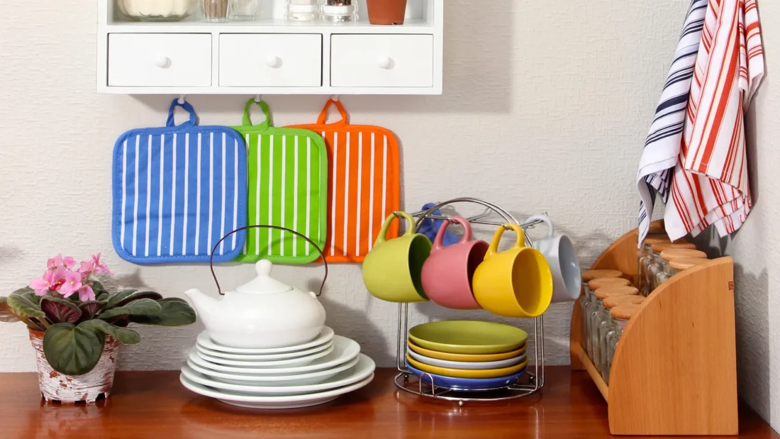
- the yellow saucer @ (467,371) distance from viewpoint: 5.5ft
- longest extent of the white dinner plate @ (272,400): 0.8ft
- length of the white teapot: 0.6ft
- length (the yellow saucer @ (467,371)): 0.5ft
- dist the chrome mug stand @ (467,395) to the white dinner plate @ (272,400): 0.9ft
